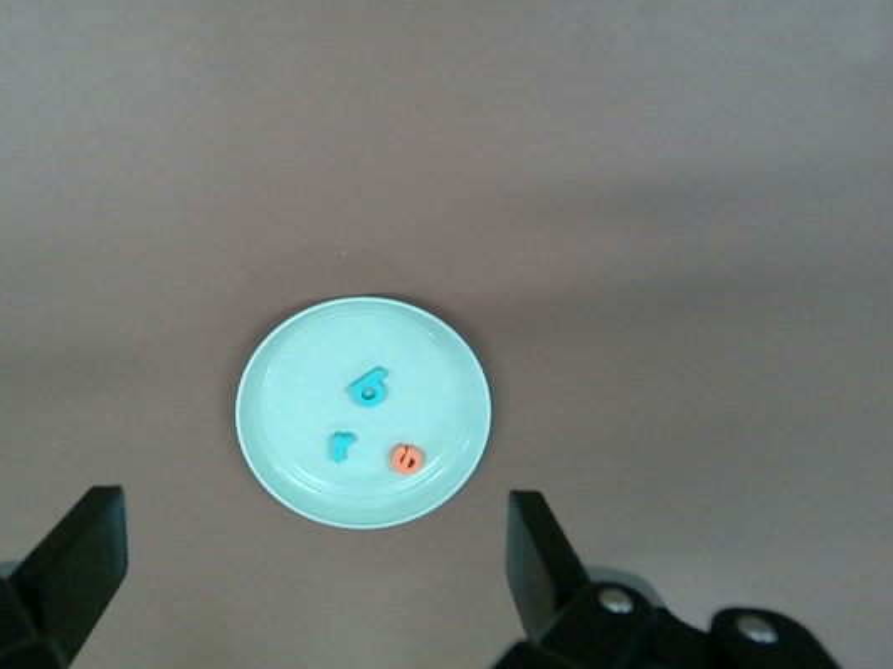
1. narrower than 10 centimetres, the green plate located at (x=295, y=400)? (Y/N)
N
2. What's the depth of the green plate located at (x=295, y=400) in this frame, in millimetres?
522 millimetres
